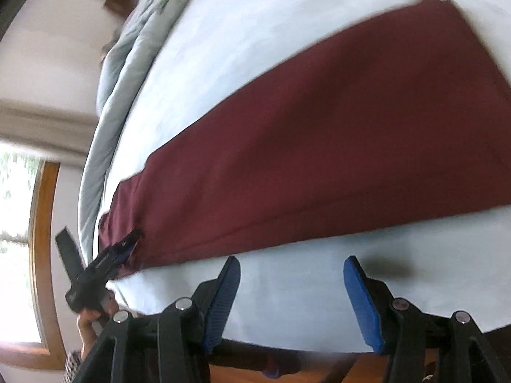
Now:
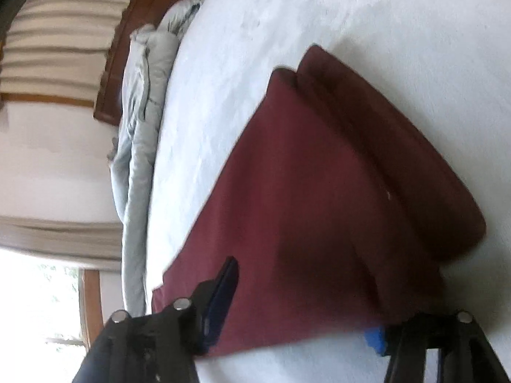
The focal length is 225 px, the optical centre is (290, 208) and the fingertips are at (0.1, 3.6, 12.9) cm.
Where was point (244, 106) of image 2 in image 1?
[336, 13]
